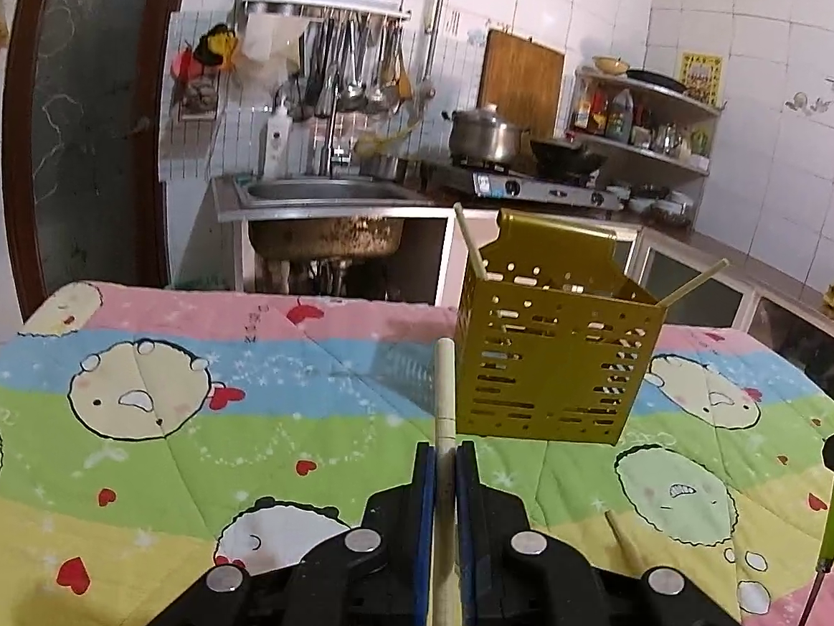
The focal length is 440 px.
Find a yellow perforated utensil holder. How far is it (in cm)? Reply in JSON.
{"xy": [557, 335], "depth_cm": 31.5}
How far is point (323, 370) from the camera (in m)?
0.386
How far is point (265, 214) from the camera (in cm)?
92.1
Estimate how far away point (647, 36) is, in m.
1.866
